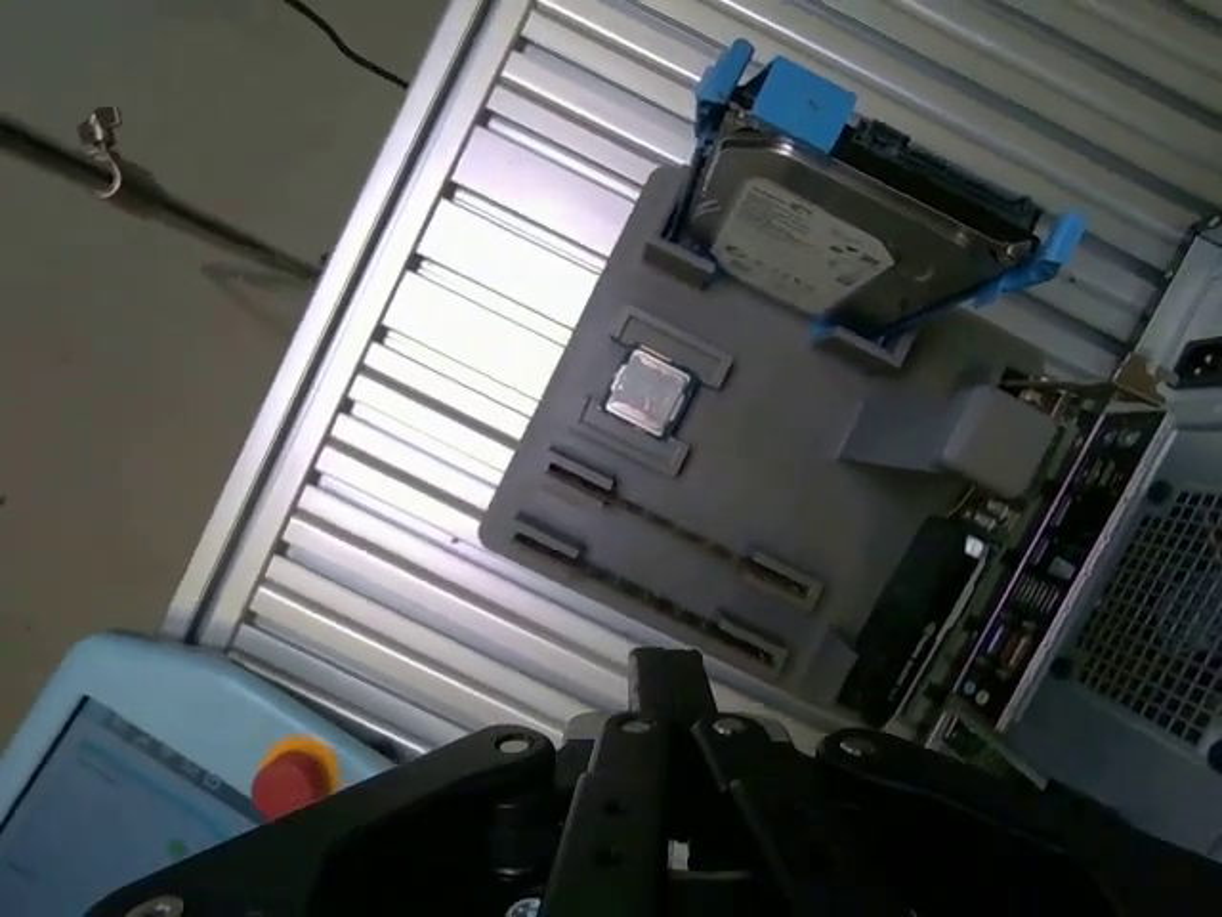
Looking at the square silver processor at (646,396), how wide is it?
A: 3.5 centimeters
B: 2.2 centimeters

A: 3.5 centimeters

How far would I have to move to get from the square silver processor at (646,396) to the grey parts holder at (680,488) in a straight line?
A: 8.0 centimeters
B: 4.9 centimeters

B: 4.9 centimeters

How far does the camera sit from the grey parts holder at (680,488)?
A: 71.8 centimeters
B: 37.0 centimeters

B: 37.0 centimeters

